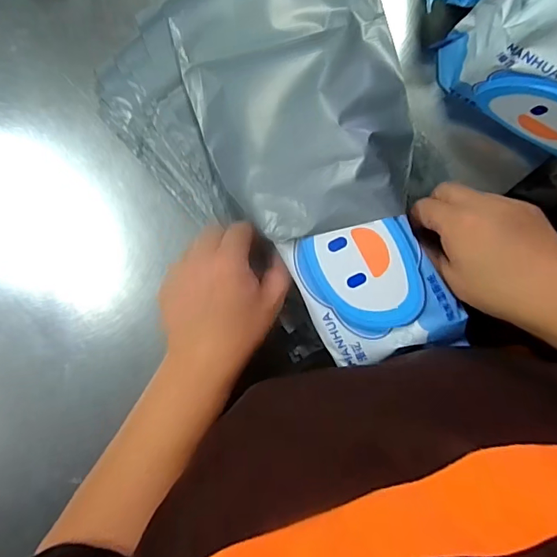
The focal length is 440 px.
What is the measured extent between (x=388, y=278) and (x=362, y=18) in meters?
0.213

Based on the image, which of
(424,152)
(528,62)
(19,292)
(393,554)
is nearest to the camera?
(393,554)

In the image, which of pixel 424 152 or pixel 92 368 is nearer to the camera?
pixel 424 152

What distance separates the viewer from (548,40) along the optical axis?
0.306 meters

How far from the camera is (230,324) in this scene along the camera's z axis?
0.333m

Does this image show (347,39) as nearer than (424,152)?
Yes

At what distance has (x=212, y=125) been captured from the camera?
0.360 meters

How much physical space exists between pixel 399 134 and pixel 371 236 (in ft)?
0.284

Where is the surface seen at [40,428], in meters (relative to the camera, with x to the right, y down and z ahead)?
(-0.247, 0.150, 0.449)

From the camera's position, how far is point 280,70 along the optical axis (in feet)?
1.136

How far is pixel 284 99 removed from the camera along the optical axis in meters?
0.341

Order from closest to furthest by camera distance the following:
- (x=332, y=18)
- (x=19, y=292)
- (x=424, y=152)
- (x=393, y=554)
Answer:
(x=393, y=554)
(x=332, y=18)
(x=424, y=152)
(x=19, y=292)

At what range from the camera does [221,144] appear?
36.0 cm

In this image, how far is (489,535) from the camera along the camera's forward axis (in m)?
0.208

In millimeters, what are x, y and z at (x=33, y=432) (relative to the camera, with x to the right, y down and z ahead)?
(-254, 154, 449)

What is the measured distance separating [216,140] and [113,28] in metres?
0.176

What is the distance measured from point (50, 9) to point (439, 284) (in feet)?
1.491

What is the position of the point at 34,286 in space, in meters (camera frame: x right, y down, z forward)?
(-0.253, 0.006, 0.427)

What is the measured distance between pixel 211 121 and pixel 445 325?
243 mm

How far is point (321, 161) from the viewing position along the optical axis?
326 millimetres

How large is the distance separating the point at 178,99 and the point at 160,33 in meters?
0.066

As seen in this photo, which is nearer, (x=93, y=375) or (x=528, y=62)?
(x=528, y=62)

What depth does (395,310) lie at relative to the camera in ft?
1.114
